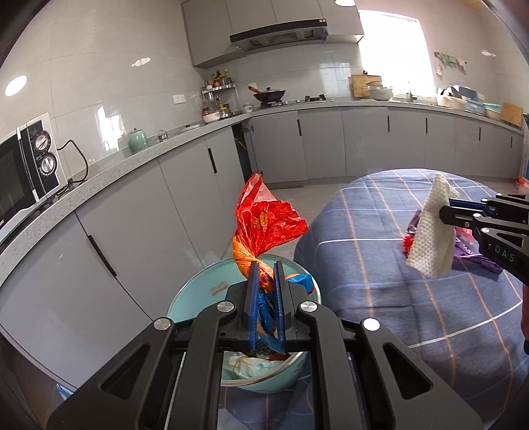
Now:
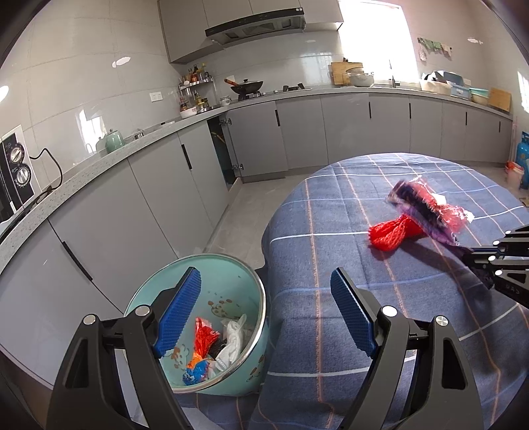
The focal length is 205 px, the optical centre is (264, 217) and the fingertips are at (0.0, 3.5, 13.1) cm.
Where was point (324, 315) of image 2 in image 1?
[375, 305]
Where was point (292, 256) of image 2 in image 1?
[341, 257]
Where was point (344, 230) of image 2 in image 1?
[380, 236]
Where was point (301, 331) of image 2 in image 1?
[357, 319]
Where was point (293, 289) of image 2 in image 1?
[347, 284]
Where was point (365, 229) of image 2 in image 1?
[397, 236]
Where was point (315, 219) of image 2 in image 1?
[355, 226]
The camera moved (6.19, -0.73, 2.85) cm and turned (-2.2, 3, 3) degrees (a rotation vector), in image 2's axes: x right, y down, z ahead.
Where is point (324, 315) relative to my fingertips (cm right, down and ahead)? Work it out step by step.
Same point in image 1: (375, 305)
Lens distortion: too large to triangulate
Depth by eye ≈ 17.2 cm
Right of the camera ≈ 5.7 cm
Down from the camera ≈ 9.2 cm
From the fingertips = (right, down, depth) − fingertips = (5.7, 9.2, 17.2) − (0.0, 3.5, 13.1) = (5.7, 5.7, 4.1) cm
Between the fingers? no
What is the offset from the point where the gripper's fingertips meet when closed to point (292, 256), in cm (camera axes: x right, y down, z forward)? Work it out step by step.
Same point in image 1: (341, 257)
Lens distortion: too large to triangulate
Depth by eye ≈ 25.0 cm
Right of the camera = (x − centre x) × depth ÷ focal length = (292 − 264) × 25.0 ÷ 205 = 3.4 cm
Down from the camera = (y − centre y) × depth ÷ focal length = (256 − 217) × 25.0 ÷ 205 = 4.8 cm
From the fingertips = (right, down, depth) − fingertips = (3.4, 4.8, 25.0) − (0.0, 3.5, 13.1) = (3.4, 1.3, 11.9) cm
Between the fingers? no
